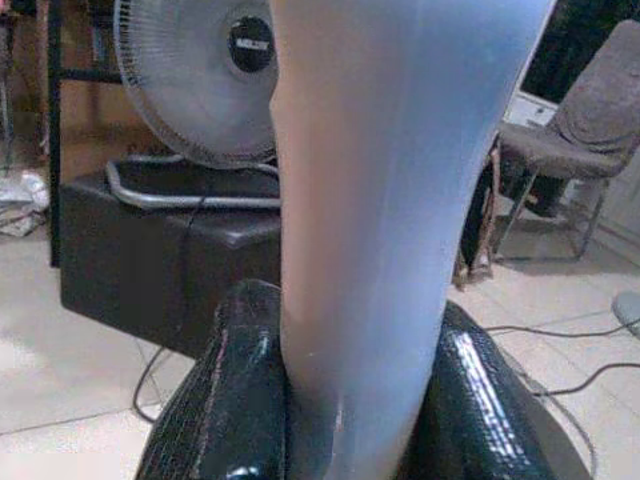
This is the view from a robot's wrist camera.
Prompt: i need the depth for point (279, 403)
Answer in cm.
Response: That's 6.5 cm.

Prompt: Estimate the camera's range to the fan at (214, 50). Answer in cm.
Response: Looks like 90.5 cm.

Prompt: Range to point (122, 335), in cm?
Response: It's 106.4 cm away.

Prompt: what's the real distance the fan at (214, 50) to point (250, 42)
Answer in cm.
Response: Close to 6.5 cm.

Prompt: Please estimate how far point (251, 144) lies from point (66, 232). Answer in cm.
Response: About 39.1 cm.

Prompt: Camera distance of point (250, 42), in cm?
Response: That's 92.8 cm.

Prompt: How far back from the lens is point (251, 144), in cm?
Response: That's 101.8 cm.

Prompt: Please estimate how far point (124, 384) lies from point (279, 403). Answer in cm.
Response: They're about 98.8 cm apart.

